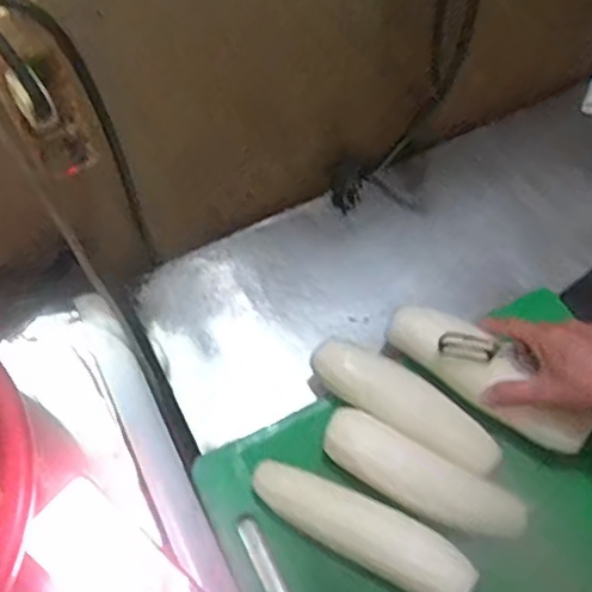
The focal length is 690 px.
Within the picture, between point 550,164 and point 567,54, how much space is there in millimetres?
173

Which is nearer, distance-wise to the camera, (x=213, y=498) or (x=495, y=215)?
(x=213, y=498)

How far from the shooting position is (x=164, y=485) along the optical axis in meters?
0.670

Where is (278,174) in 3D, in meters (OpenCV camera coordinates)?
(-0.022, -0.157, 0.899)

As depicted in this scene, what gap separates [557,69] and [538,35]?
6.2 cm

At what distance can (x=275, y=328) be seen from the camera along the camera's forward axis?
83.2cm

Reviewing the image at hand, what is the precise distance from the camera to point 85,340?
72.1 cm

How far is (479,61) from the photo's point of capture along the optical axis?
1014mm

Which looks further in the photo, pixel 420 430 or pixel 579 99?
pixel 579 99

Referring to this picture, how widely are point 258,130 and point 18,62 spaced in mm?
411

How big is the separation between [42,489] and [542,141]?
76.2 cm

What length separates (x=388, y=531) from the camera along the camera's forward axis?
65.7 centimetres

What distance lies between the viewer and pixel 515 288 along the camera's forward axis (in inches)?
33.69

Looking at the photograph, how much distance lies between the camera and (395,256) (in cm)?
87.5

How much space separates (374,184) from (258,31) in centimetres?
25.7

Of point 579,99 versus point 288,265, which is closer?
point 288,265

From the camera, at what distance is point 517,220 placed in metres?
0.905

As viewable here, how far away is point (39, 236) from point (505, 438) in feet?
1.772

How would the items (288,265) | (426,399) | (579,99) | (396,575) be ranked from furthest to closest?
1. (579,99)
2. (288,265)
3. (426,399)
4. (396,575)

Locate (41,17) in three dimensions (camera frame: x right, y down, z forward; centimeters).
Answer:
(-18.1, -19.8, 49.2)

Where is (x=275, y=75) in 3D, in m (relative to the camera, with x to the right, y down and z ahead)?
(-0.024, -0.258, 0.808)

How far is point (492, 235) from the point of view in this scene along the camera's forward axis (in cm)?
88.6

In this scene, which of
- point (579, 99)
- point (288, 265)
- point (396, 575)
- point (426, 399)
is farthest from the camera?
point (579, 99)
